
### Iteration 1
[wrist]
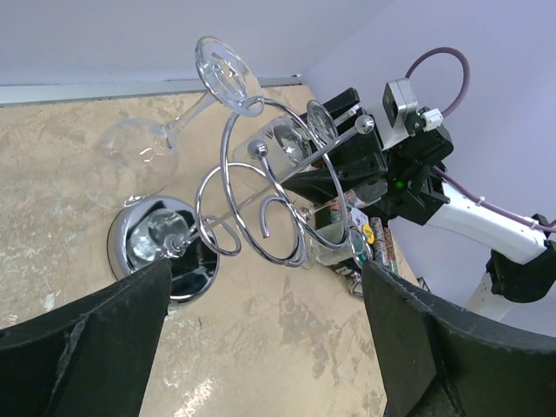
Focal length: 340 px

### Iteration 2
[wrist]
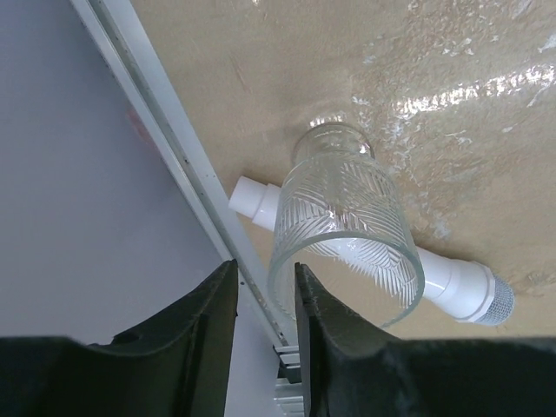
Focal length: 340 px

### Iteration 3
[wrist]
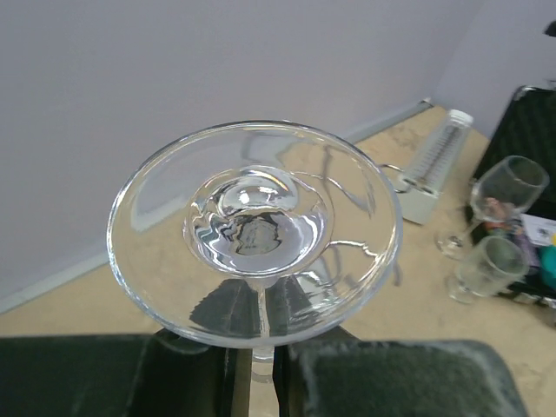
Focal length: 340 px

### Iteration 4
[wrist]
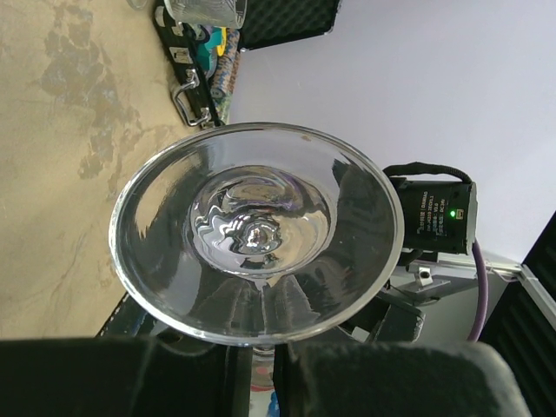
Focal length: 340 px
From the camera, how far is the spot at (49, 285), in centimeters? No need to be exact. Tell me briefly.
Roughly 29 centimetres from the viewpoint.

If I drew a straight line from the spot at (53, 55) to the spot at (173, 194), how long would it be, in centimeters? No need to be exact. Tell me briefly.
About 24 centimetres apart.

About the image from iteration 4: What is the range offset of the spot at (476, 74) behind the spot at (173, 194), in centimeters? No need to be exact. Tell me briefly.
About 68 centimetres.

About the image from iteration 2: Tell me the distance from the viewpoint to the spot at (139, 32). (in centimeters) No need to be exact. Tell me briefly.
Approximately 20 centimetres.

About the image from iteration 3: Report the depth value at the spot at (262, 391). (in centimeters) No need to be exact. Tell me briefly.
The depth is 43 centimetres.

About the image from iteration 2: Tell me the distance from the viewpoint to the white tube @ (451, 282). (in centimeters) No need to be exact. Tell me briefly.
25 centimetres, roughly.

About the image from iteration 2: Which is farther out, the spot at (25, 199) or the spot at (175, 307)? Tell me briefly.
The spot at (25, 199) is the farther one.

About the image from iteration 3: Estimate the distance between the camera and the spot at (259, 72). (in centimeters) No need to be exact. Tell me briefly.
50 centimetres.

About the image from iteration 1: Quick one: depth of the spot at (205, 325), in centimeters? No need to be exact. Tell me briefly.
Its depth is about 44 centimetres.

